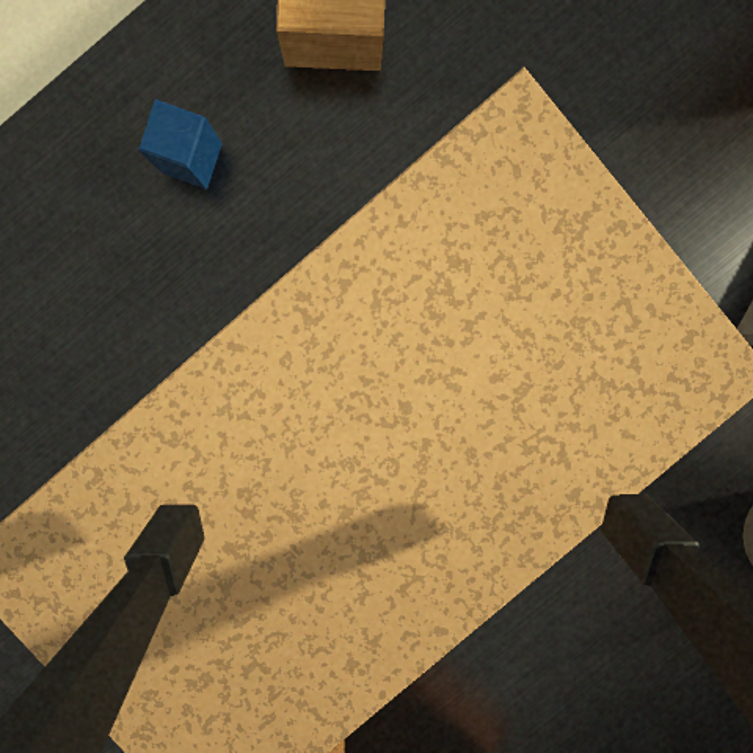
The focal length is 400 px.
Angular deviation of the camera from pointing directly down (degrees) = 4
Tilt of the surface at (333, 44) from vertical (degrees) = 0
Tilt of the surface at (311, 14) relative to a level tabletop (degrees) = 0
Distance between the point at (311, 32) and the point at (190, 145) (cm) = 8
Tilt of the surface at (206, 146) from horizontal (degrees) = 90
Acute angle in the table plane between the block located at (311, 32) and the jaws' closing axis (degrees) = 4
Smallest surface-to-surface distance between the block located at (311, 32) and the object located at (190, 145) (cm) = 5
